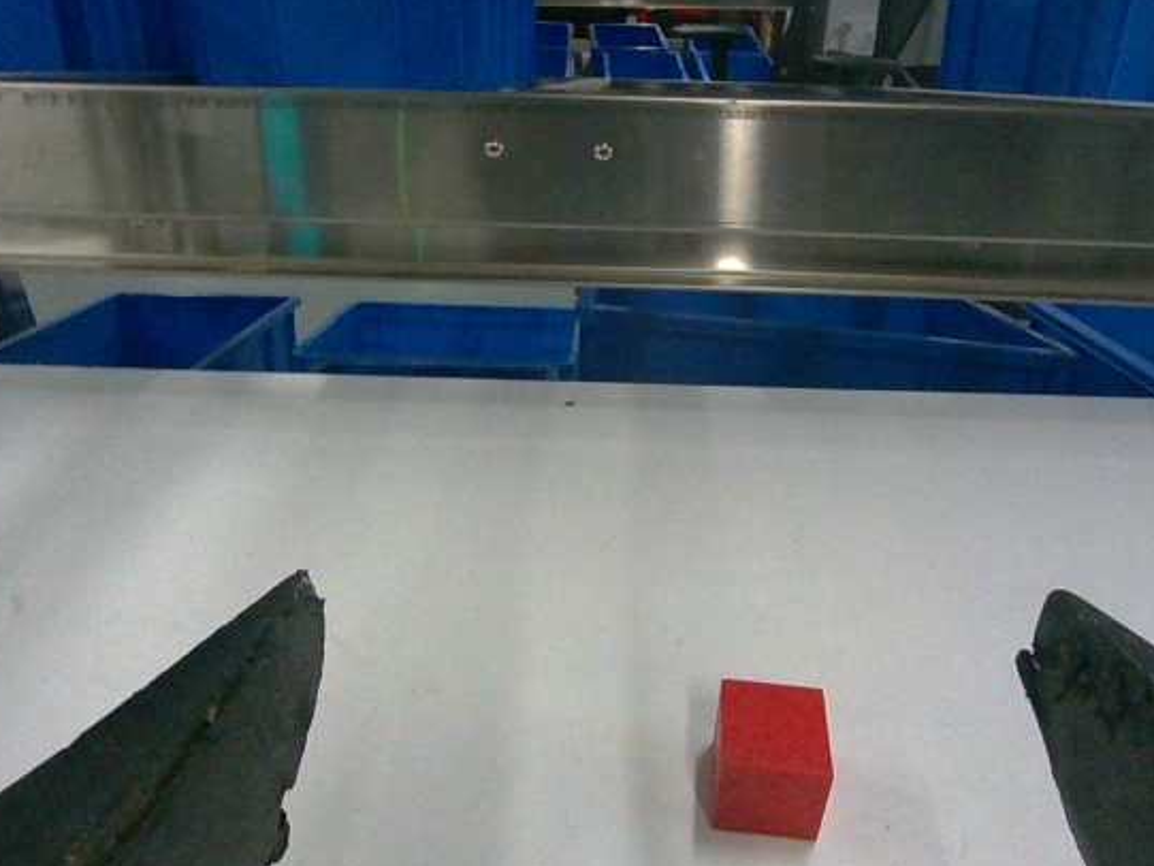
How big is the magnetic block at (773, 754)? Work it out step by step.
Physical size ≈ 4.8 cm
Edges: (765, 833), (781, 684)
Apparent size = √((781 − 765)² + (833 − 684)²) = 150 px
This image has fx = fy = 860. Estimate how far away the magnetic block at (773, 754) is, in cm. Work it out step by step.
Distance = focal length × physical size / apparent size = 860 × 4.8 / 150 = 27.5 cm
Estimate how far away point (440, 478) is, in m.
0.458
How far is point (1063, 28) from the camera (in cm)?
95.7
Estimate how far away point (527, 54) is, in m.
1.000
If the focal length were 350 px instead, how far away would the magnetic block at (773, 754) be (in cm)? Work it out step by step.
Distance = focal length × physical size / apparent size = 350 × 4.8 / 150 = 11.2 cm
